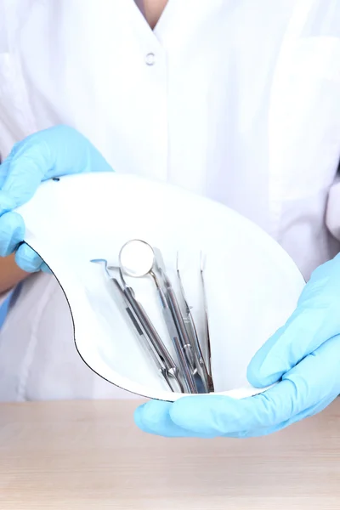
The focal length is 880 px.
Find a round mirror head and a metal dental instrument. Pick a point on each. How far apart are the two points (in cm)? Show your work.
Round mirror head: at (136, 258), depth ~ 56.5 cm
Metal dental instrument: at (144, 266), depth ~ 56.3 cm
Gap in the image plane ~ 0.7 cm
Depth gap = 56.5 - 56.3 = 0.2 cm
Straight-line distance = sqrt(gap in the image plane**2 + depth gap**2) = sqrt(0.7**2 + 0.2**2) = 0.7 cm
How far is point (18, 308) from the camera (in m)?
0.686
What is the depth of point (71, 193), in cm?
58.1
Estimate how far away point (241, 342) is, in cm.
52.1
